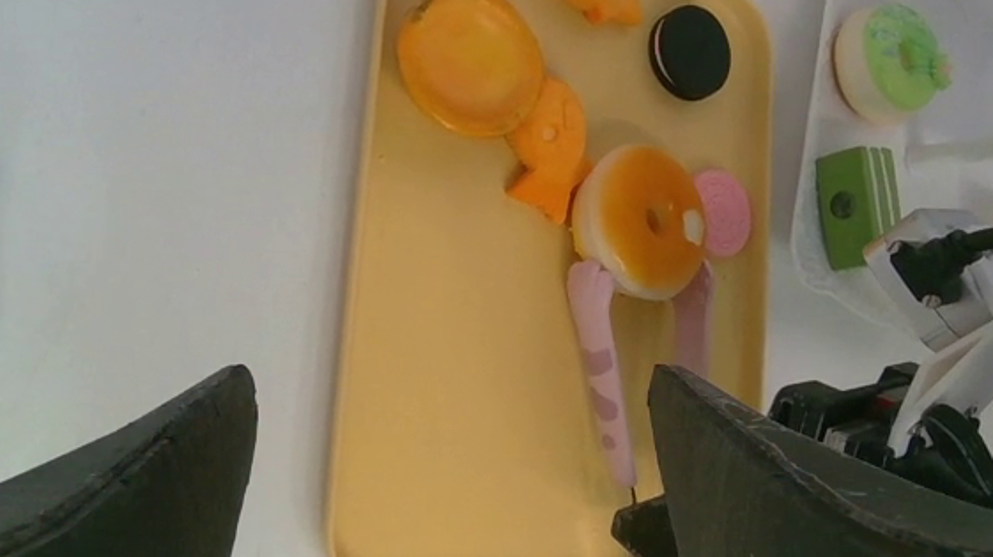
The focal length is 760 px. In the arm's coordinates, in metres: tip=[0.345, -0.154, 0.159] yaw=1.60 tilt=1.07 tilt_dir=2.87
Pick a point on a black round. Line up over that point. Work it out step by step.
Black round: pixel (689, 39)
Spot straight below the gripper: (262, 381)
Error right in the image: about 0.204 m
Error up in the image: about 0.168 m
Image right, in the arm's axes = (cos(yaw), sin(yaw)) = (cos(1.60), sin(1.60)) = (-0.029, 1.000)
Image up, in the arm's axes = (-sin(yaw), cos(yaw)) = (-1.000, -0.029)
Move = error right * image right + error up * image up = 0.204 * (-0.029, 1.000) + 0.168 * (-1.000, -0.029) = (-0.174, 0.199) m
Target = tip + move = (0.345, -0.154) + (-0.174, 0.199) = (0.171, 0.045) m
Length of the move = sqrt((-0.174)^2 + 0.199^2) = 0.264 m
Lined up before moving (within 0.02 m)? 0.264 >= 0.02, so no
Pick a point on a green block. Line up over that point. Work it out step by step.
Green block: pixel (855, 172)
Spot straight below the gripper: (262, 381)
Error right in the image: about 0.310 m
Error up in the image: about 0.111 m
Image right, in the arm's axes = (cos(yaw), sin(yaw)) = (cos(1.60), sin(1.60)) = (-0.029, 1.000)
Image up, in the arm's axes = (-sin(yaw), cos(yaw)) = (-1.000, -0.029)
Move = error right * image right + error up * image up = 0.310 * (-0.029, 1.000) + 0.111 * (-1.000, -0.029) = (-0.120, 0.307) m
Target = tip + move = (0.345, -0.154) + (-0.120, 0.307) = (0.225, 0.153) m
Length of the move = sqrt((-0.120)^2 + 0.307^2) = 0.330 m
Lined up before moving (within 0.02 m)? 0.330 >= 0.02, so no
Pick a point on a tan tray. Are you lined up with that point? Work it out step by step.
Tan tray: pixel (475, 499)
Spot straight below the gripper: (262, 381)
Error right in the image: about 0.090 m
Error up in the image: about -0.049 m
Image right, in the arm's axes = (cos(yaw), sin(yaw)) = (cos(1.60), sin(1.60)) = (-0.029, 1.000)
Image up, in the arm's axes = (-sin(yaw), cos(yaw)) = (-1.000, -0.029)
Move = error right * image right + error up * image up = 0.090 * (-0.029, 1.000) + (-0.049) * (-1.000, -0.029) = (0.046, 0.091) m
Target = tip + move = (0.345, -0.154) + (0.046, 0.091) = (0.391, -0.063) m
Length of the move = sqrt(0.046^2 + 0.091^2) = 0.102 m
Lined up (within 0.02 m)? 0.102 >= 0.02, so no
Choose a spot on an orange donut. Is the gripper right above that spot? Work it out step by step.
Orange donut: pixel (636, 213)
Spot straight below the gripper: (262, 381)
Error right in the image: about 0.153 m
Error up in the image: about 0.073 m
Image right, in the arm's axes = (cos(yaw), sin(yaw)) = (cos(1.60), sin(1.60)) = (-0.029, 1.000)
Image up, in the arm's axes = (-sin(yaw), cos(yaw)) = (-1.000, -0.029)
Move = error right * image right + error up * image up = 0.153 * (-0.029, 1.000) + 0.073 * (-1.000, -0.029) = (-0.077, 0.151) m
Target = tip + move = (0.345, -0.154) + (-0.077, 0.151) = (0.268, -0.003) m
Length of the move = sqrt((-0.077)^2 + 0.151^2) = 0.169 m
Lined up (within 0.02 m)? 0.169 >= 0.02, so no
